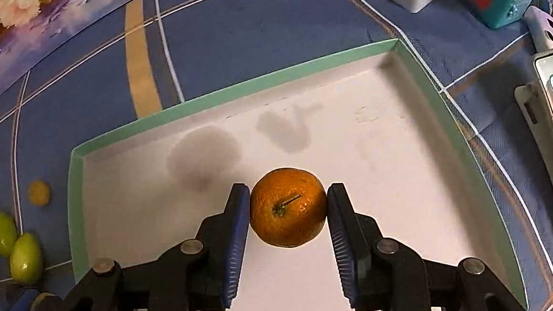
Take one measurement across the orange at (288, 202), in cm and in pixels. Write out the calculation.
Real span ≈ 3.4 cm
Opposite edges: (288, 167), (288, 247)
Span in pixels = 247 - 167 = 80 px
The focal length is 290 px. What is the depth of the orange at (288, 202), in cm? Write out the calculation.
Distance from the camera = focal length × real span / span in pixels = 290 × 3.4 / 80 = 12.3 cm
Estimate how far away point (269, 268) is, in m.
0.175
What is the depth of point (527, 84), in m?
0.206
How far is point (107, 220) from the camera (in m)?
0.200
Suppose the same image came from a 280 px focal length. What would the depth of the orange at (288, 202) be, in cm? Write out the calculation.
Distance from the camera = focal length × real span / span in pixels = 280 × 3.4 / 80 = 11.9 cm
